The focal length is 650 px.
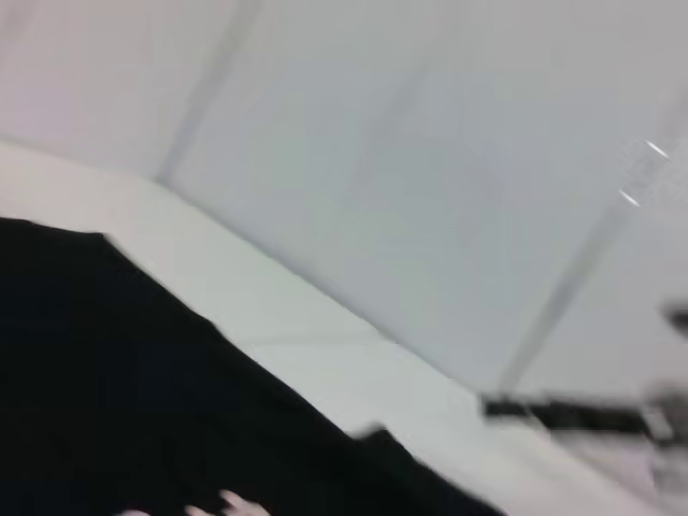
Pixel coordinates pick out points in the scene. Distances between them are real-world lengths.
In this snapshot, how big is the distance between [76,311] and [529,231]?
58.9 cm

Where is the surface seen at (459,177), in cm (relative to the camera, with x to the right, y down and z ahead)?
(17.7, -12.1, 94.1)

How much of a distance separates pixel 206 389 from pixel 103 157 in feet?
2.20

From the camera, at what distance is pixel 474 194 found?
3.049ft

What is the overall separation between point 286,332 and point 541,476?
1.073 feet

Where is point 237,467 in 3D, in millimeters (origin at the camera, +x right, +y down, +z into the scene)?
(-69, 143, 459)

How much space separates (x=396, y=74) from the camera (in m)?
1.00

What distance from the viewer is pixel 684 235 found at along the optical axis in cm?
80.5

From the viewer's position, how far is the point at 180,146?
1.18m

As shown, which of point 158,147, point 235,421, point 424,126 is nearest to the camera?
point 235,421

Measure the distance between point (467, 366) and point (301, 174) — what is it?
404 millimetres

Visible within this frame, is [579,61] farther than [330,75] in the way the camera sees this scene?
No

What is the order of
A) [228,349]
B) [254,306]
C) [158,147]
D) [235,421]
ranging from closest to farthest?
[235,421] < [228,349] < [254,306] < [158,147]

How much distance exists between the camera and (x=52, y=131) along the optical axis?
3.274ft

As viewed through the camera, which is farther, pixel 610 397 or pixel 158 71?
pixel 158 71

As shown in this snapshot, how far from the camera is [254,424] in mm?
527

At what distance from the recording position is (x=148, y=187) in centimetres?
113.1

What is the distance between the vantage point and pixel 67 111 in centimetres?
99.9

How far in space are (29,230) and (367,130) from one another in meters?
0.52

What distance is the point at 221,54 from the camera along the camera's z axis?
1.15 m

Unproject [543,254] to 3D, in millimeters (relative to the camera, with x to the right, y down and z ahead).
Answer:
(277, -10, 880)

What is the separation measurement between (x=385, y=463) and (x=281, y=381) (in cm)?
12.9
